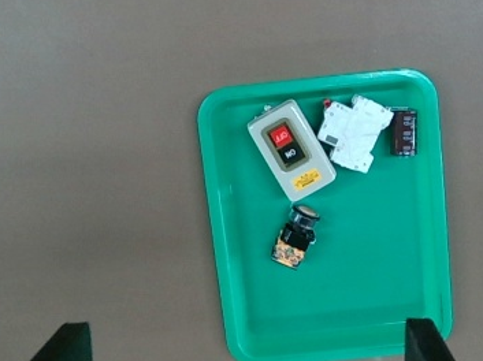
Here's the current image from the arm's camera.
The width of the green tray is 10 in.
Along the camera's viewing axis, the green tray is 25 in out.
